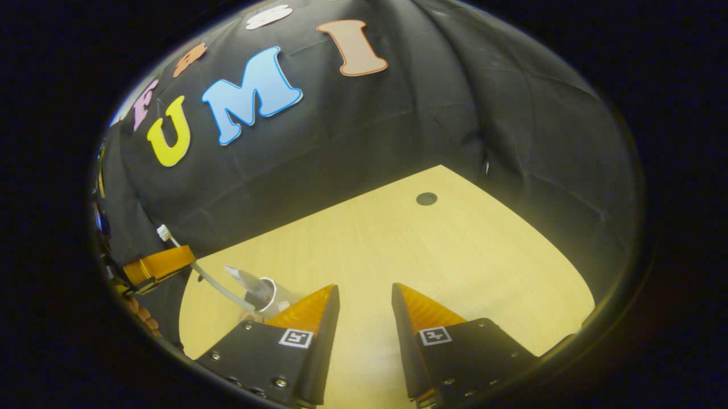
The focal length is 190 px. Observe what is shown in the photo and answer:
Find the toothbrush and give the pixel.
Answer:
(216, 287)

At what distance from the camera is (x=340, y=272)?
341mm

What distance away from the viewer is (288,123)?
441 mm

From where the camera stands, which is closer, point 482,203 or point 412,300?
point 412,300

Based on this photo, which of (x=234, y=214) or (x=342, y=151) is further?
(x=234, y=214)

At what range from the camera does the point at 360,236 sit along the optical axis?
0.41 meters

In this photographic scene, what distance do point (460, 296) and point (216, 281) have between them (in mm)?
607

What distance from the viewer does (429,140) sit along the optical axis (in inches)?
21.23

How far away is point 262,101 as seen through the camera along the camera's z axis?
1.247 ft

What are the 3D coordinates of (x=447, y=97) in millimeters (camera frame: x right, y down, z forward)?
(285, -458, 429)

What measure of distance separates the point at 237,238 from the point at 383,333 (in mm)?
733

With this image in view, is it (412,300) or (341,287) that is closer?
(412,300)

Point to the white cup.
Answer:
(267, 292)

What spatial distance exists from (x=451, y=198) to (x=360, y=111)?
37.1 centimetres

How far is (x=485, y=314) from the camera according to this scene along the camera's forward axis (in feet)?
0.61

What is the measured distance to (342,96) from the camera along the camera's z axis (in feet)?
1.35

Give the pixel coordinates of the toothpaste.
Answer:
(243,278)

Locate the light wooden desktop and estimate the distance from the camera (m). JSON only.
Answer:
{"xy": [454, 255], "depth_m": 0.287}

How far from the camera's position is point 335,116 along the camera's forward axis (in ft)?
1.47

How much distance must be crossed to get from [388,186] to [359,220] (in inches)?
7.09

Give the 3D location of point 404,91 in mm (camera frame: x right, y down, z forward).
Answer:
(136, -451, 427)
